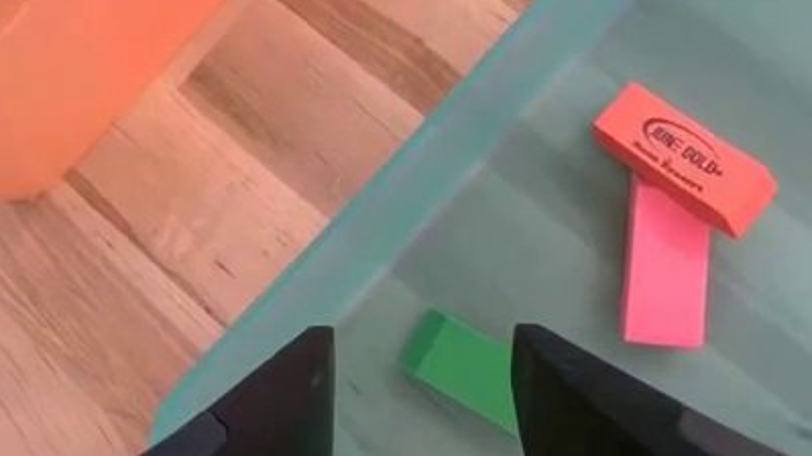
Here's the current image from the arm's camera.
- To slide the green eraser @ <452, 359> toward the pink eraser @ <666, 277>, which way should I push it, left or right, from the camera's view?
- right
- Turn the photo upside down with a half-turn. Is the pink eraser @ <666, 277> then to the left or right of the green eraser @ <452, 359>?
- left
